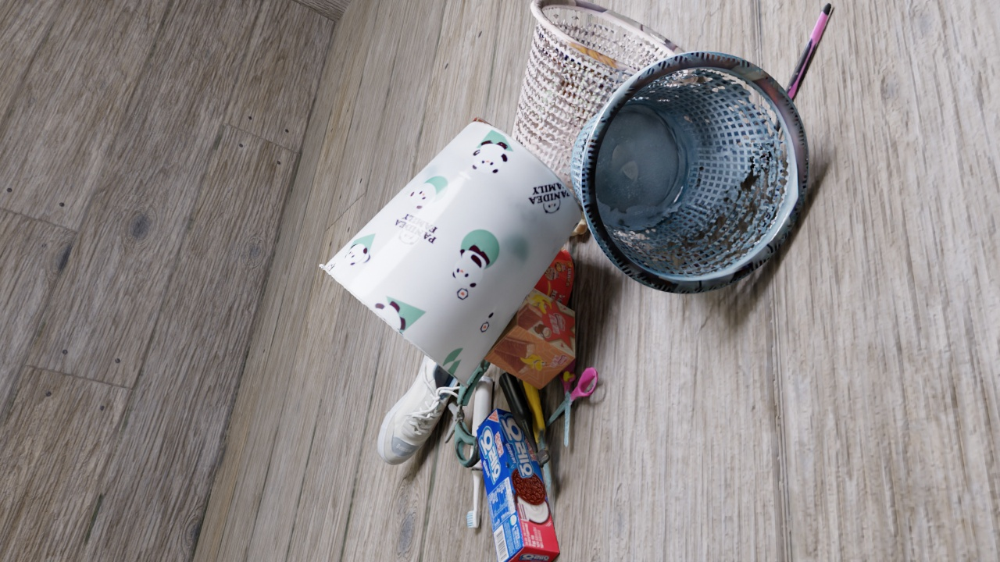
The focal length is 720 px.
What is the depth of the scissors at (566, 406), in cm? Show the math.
Opposite edges: (596, 370), (563, 441)
Actual size across the line of sight ~ 9.9 cm
Size in pixels = sqrt((596 - 563)**2 + (441 - 370)**2) = 78 px
Distance = focal length * actual size / size in pixels = 720 * 9.9 / 78 = 91.4 cm
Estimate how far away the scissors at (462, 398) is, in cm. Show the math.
Opposite edges: (482, 362), (470, 468)
Actual size across the line of sight ~ 15.6 cm
Size in pixels = sqrt((482 - 470)**2 + (468 - 362)**2) = 107 px
Distance = focal length * actual size / size in pixels = 720 * 15.6 / 107 = 105.0 cm
